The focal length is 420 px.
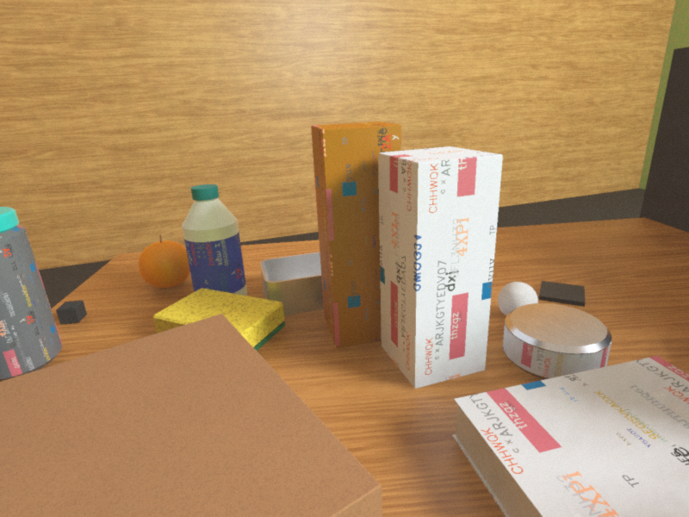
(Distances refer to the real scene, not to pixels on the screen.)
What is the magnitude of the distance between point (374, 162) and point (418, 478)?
0.793ft

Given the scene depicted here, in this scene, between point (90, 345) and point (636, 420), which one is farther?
point (90, 345)

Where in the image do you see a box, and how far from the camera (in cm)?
[350,225], 37.8 cm

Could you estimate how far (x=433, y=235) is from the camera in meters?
0.311

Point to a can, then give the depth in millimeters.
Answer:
(555,340), 349 millimeters

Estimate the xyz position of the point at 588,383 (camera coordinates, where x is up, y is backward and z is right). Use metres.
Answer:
(-0.089, -0.301, 0.173)

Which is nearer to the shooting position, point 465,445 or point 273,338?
point 465,445

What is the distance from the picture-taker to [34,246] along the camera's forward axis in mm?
2405

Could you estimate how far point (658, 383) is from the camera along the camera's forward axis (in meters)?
0.297

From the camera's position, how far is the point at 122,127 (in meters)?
2.352

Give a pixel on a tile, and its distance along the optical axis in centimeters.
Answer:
[562,293], 49.5 centimeters

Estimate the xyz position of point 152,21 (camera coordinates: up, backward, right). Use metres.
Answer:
(1.247, -2.241, -1.011)

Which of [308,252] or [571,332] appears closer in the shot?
[571,332]

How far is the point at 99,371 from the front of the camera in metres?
0.309

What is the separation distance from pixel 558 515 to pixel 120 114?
105.01 inches

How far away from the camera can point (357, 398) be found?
1.136ft

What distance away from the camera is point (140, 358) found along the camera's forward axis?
323 millimetres

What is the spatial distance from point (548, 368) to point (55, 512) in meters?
0.340

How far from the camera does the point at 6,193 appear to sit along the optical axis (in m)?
2.283

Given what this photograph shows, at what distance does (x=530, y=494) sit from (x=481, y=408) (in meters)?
0.065

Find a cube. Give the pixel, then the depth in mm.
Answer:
(71, 312), 485 mm
